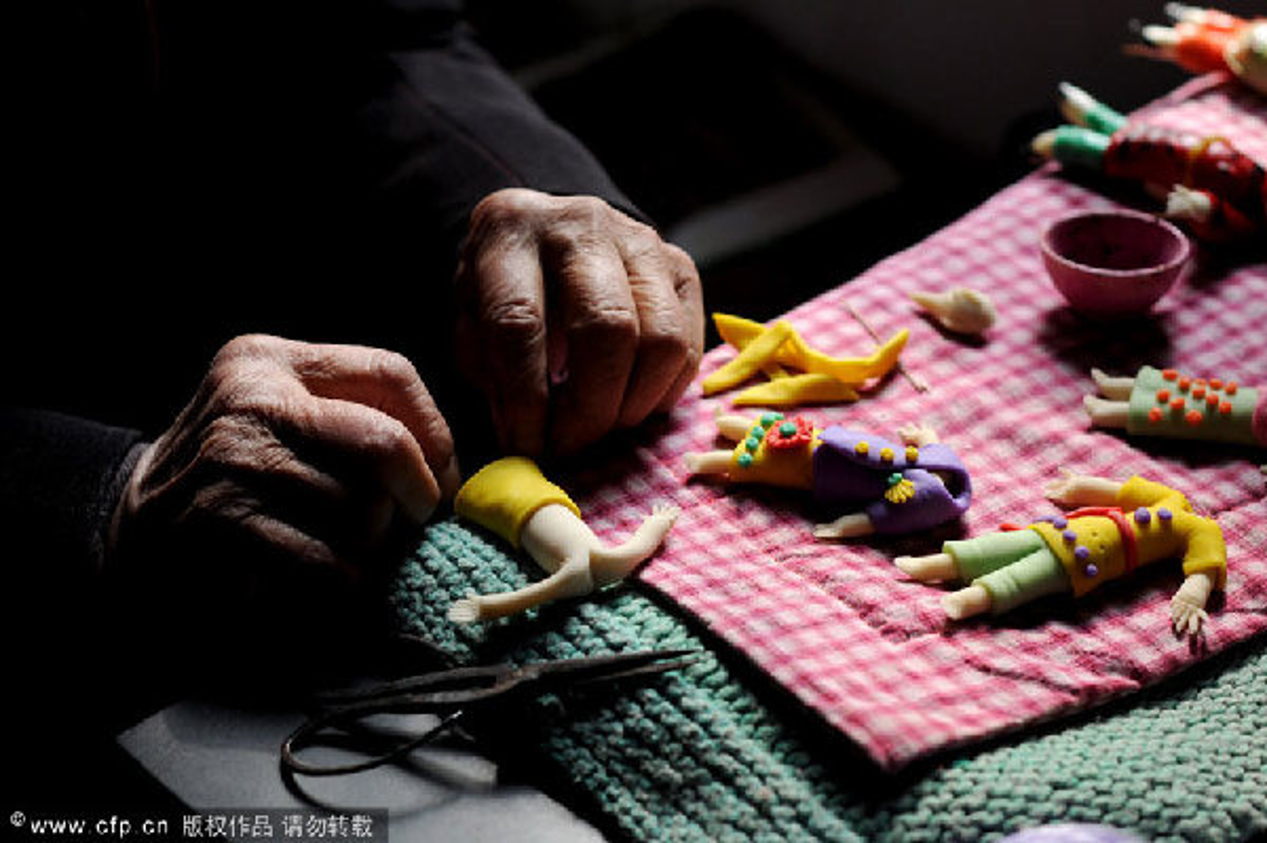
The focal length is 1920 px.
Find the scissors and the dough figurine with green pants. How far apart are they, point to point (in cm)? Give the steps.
Scissors: pixel (459, 700), depth: about 70.7 cm
Dough figurine with green pants: pixel (1086, 552), depth: about 73.8 cm
Gap in the image plane: about 24.4 cm
Depth gap = 73.8 - 70.7 = 3.1 cm
Distance = sqrt(gap in the image plane^2 + depth gap^2) = sqrt(24.4^2 + 3.1^2) = 24.6 cm
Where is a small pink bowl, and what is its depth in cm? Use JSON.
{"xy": [1113, 260], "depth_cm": 90.6}
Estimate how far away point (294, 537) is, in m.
0.750
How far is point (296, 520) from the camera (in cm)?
75.8
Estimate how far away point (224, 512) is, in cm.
74.9
